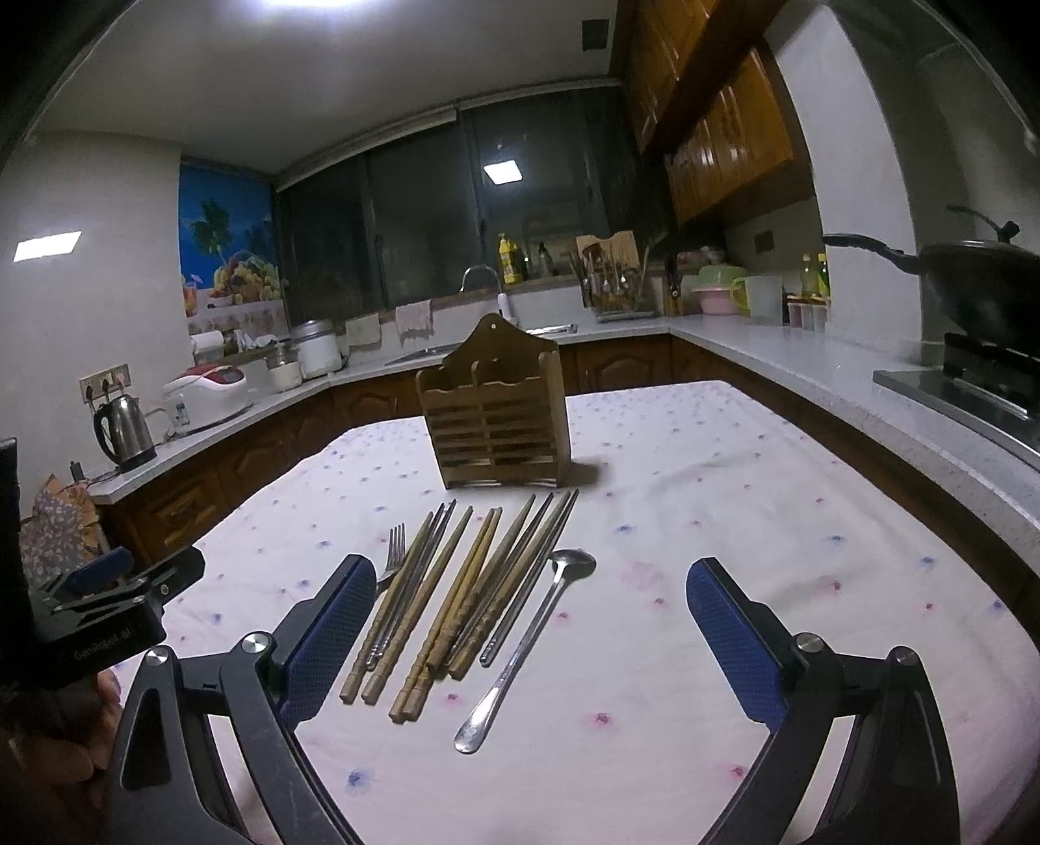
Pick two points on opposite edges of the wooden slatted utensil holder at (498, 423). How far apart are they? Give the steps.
True span: about 19.3 cm
Opposite edges: (482, 317), (500, 485)
Span in pixels = sqrt((500 - 482)^2 + (485 - 317)^2) = 169 px
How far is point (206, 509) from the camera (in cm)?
90.3
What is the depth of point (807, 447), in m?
0.371
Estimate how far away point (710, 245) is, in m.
1.802
